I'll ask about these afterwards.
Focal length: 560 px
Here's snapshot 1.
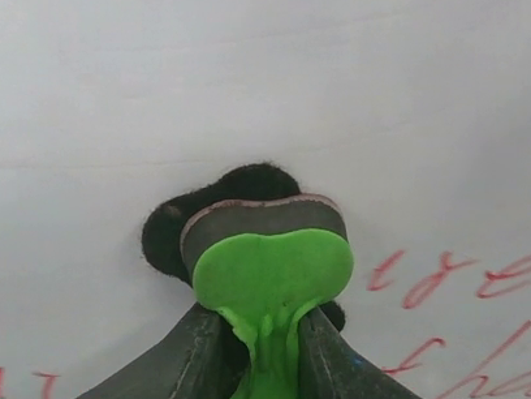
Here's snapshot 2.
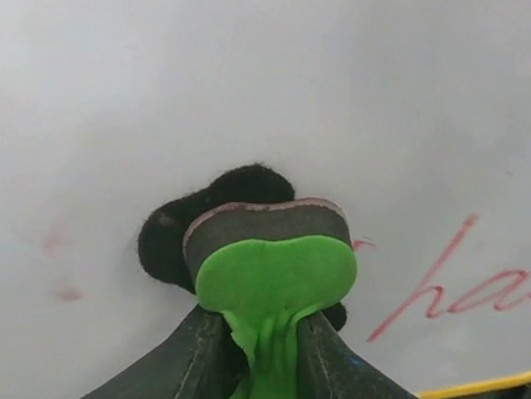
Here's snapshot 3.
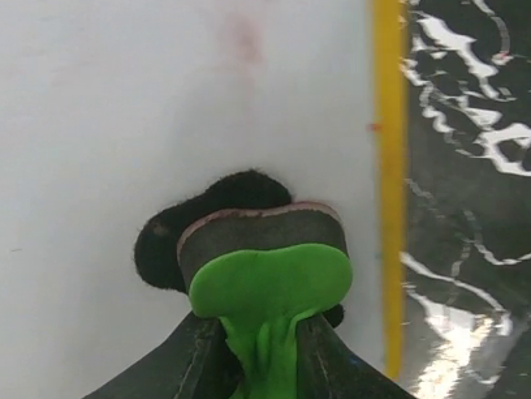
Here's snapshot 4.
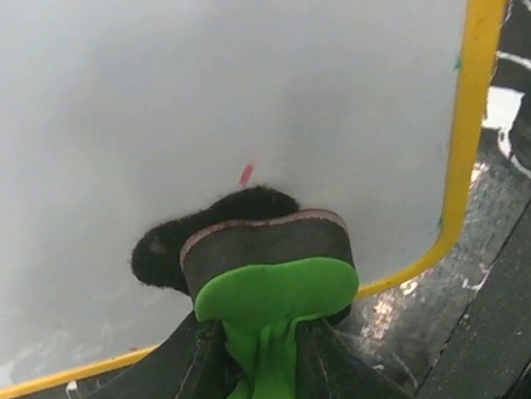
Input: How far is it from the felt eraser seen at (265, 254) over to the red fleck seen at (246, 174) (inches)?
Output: 0.7
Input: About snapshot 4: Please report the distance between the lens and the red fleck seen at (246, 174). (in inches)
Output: 4.8
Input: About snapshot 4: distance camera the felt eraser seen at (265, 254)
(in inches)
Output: 4.8
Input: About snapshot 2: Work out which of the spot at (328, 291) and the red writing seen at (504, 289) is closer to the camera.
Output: spot at (328, 291)
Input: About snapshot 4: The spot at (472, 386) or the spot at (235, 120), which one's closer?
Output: spot at (235, 120)
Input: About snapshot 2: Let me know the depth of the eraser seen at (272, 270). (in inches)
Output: 4.6
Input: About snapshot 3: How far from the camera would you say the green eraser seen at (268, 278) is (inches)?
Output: 4.8
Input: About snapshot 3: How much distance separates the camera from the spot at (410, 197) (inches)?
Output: 8.9
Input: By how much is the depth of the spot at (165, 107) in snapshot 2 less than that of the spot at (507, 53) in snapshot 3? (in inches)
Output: 4.9
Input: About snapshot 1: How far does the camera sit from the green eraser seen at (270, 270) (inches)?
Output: 4.7
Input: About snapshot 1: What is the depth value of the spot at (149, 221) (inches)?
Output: 5.0
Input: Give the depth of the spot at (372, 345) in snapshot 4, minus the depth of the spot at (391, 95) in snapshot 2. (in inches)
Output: 2.1
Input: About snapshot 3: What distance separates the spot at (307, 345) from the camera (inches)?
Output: 4.3
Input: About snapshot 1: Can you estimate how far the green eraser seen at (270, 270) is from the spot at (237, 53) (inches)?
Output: 1.7
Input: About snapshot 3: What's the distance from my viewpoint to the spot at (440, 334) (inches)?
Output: 8.3
